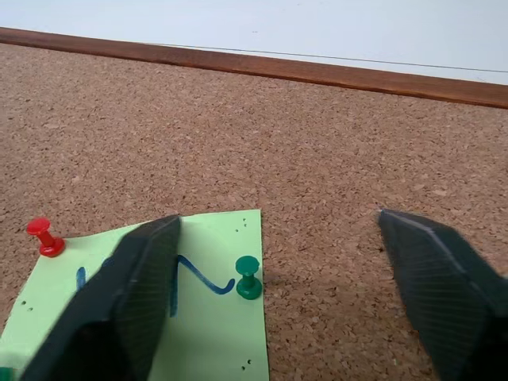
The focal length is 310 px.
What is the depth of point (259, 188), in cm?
12.0
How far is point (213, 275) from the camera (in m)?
0.098
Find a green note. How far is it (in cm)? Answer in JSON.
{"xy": [198, 318], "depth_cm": 8.9}
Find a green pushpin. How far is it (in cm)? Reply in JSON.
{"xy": [247, 278], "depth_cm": 9.0}
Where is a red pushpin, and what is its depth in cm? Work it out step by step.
Position in the image: (44, 237)
Edge pixels: (32, 221), (58, 255)
Span in the image = sqrt((58 - 32)^2 + (255 - 221)^2) = 43 px
Real span ≈ 1.4 cm
Depth = focal length * real span / span in the image = 310 * 1.4 / 43 = 10.1 cm
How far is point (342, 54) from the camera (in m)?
0.210
